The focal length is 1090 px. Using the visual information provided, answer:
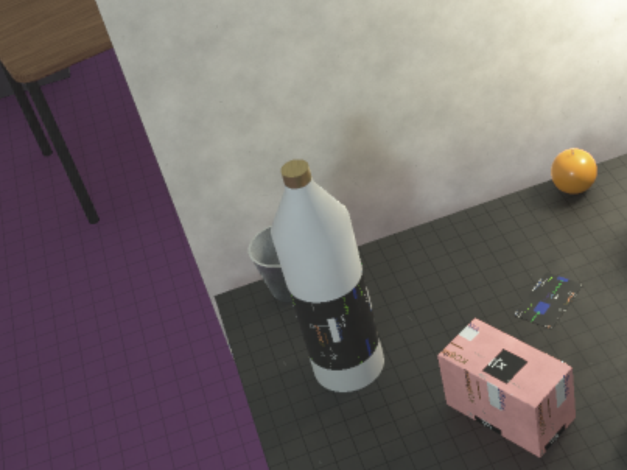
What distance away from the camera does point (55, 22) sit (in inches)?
106.53

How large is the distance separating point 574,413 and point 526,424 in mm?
80

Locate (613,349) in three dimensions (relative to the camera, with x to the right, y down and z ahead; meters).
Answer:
(0.359, 0.137, 1.276)

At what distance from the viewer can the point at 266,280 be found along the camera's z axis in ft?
4.71

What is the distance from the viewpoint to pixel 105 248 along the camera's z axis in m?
2.77

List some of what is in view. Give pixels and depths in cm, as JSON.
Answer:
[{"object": "bottle", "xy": [325, 282], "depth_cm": 119.7}, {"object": "card", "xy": [548, 301], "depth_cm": 135.6}]

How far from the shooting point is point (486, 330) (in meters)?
1.22

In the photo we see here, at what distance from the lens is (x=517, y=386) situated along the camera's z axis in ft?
3.78

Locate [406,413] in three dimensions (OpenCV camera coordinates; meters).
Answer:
(0.109, 0.209, 1.272)

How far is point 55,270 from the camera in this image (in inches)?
107.91

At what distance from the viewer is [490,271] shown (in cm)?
141.9

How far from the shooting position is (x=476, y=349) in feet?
3.95
